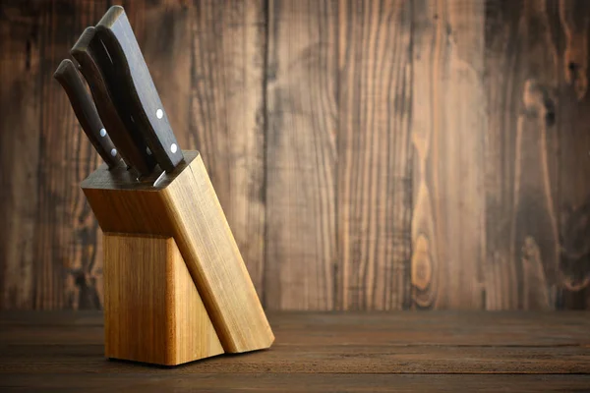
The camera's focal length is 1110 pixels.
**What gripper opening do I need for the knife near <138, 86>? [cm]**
approximately 3.2 cm

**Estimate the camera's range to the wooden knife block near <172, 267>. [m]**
approximately 1.123 m

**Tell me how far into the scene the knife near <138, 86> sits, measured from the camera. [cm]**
approximately 105.3 cm

